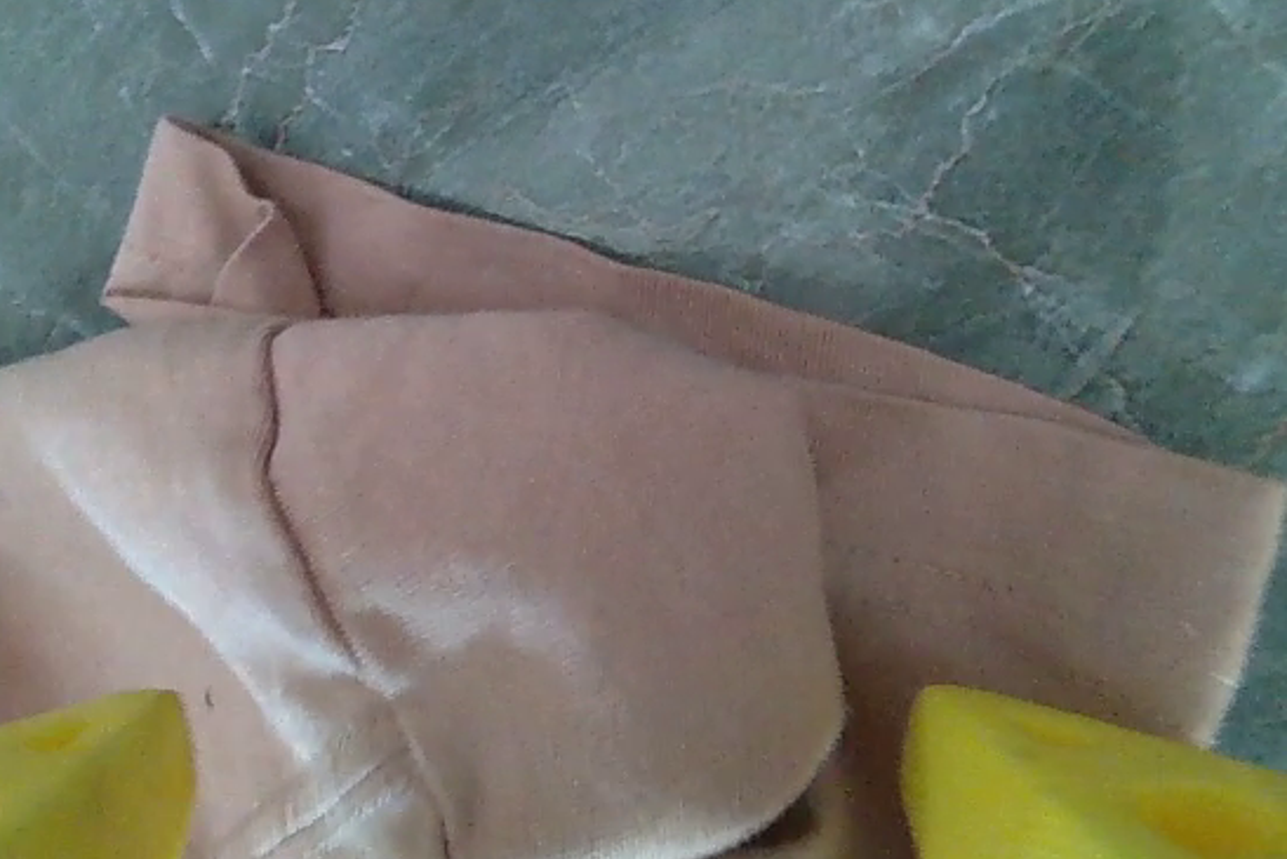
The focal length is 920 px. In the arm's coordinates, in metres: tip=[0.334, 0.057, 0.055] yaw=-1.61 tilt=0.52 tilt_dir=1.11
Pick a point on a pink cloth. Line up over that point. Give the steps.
Pink cloth: pixel (547, 570)
Spot straight below the gripper: (547, 731)
Error right in the image: about 0.000 m
Error up in the image: about 0.018 m
Image right, in the arm's axes = (cos(yaw), sin(yaw)) = (cos(-1.61), sin(-1.61)) = (-0.039, -0.999)
Image up, in the arm's axes = (-sin(yaw), cos(yaw)) = (0.999, -0.039)
Move = error right * image right + error up * image up = 0.000 * (-0.039, -0.999) + 0.018 * (0.999, -0.039) = (0.018, -0.001) m
Goal = tip + move = (0.334, 0.057) + (0.018, -0.001) = (0.352, 0.056) m
Length of the move = sqrt(0.018^2 + (-0.001)^2) = 0.018 m
Lined up before the move (within 0.02 m)? 0.018 < 0.02, so yes
